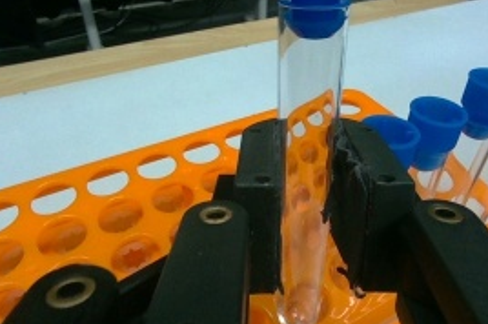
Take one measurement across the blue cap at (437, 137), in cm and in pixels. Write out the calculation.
Real size ≈ 2.1 cm
Edge pixels: (437, 99), (437, 166)
Size in the image = 166 − 99 = 67 px
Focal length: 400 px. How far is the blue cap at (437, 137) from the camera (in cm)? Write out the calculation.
Depth = focal length × real size / size in the image = 400 × 2.1 / 67 = 12.5 cm
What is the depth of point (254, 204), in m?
0.076
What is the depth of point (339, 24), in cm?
6.8
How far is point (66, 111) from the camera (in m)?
0.299
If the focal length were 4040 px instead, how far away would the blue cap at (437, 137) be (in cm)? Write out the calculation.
Depth = focal length × real size / size in the image = 4040 × 2.1 / 67 = 126.6 cm
